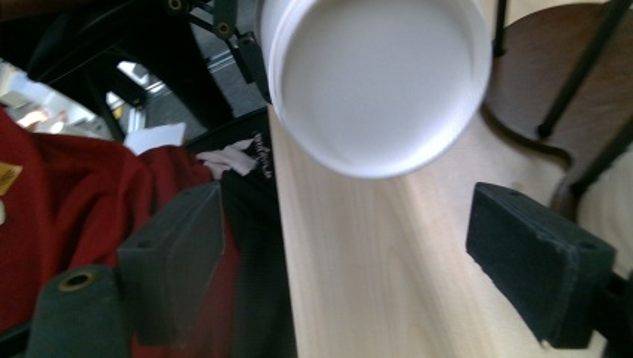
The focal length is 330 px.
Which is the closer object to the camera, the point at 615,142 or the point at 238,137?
the point at 615,142

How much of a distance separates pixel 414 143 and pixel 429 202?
0.117 metres

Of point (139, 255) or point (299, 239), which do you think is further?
point (299, 239)

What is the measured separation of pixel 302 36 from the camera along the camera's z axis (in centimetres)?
8.2

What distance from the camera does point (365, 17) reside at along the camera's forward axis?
83 millimetres

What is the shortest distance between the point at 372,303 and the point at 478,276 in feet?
0.204

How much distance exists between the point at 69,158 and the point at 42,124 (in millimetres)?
1767

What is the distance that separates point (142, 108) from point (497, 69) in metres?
1.576

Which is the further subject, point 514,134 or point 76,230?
point 76,230

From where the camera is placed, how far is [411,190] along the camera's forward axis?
0.213 metres

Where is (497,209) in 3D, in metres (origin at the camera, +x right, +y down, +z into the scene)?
(0.047, 0.008, 0.083)

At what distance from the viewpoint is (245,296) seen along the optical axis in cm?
27.2

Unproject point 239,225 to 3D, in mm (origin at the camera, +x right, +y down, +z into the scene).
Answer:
(-72, 45, 305)

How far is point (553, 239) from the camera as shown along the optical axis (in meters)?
0.066

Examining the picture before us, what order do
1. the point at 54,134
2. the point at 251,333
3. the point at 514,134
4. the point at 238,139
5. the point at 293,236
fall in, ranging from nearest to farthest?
the point at 514,134
the point at 293,236
the point at 251,333
the point at 54,134
the point at 238,139

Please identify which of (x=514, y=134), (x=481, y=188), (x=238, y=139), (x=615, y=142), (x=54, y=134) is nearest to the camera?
(x=481, y=188)

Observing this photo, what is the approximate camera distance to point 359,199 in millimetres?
223

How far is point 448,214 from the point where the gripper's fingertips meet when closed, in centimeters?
11.4

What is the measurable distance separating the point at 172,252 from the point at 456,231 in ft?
0.561

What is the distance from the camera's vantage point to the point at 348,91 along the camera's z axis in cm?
9.2

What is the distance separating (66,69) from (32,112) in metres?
1.856

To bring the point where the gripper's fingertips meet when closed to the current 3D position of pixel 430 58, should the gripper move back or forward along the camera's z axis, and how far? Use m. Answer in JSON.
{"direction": "back", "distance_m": 0.023}

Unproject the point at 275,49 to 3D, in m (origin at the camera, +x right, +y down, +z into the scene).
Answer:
(-0.010, -0.033, 0.082)

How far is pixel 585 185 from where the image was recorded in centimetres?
16.0

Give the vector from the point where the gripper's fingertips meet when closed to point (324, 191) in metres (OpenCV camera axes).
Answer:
(-0.002, 0.003, 0.122)

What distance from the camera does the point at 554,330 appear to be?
0.216 feet

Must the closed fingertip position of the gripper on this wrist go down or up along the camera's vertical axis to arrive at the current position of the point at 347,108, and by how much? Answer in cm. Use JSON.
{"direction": "up", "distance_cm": 2.7}
